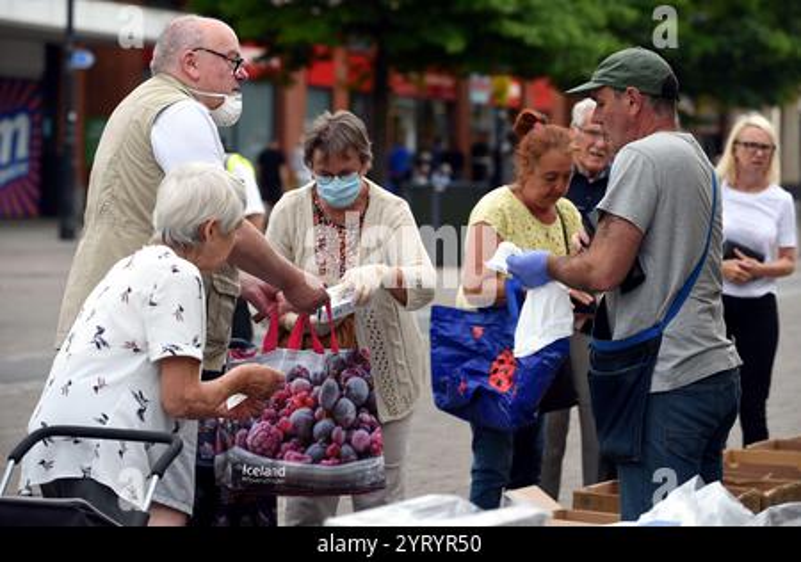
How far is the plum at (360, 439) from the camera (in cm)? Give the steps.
Edge pixels: (361, 428), (361, 453)
Physical size ~ 7.7 cm
Size in the image = 453 - 428 = 25 px
Focal length ~ 2620 px
Depth = focal length * physical size / size in the image = 2620 * 7.7 / 25 = 807.0 cm
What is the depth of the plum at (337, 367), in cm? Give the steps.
Edge pixels: (336, 353), (336, 378)
Physical size ~ 8.2 cm
Size in the image = 378 - 353 = 25 px
Depth = focal length * physical size / size in the image = 2620 * 8.2 / 25 = 859.4 cm
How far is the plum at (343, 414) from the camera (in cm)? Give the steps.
Edge pixels: (344, 397), (344, 427)
Physical size ~ 9.7 cm
Size in the image = 427 - 397 = 30 px
Depth = focal length * physical size / size in the image = 2620 * 9.7 / 30 = 847.1 cm
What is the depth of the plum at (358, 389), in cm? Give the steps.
Edge pixels: (357, 376), (357, 406)
Physical size ~ 9.5 cm
Size in the image = 406 - 376 = 30 px
Depth = focal length * physical size / size in the image = 2620 * 9.5 / 30 = 829.7 cm
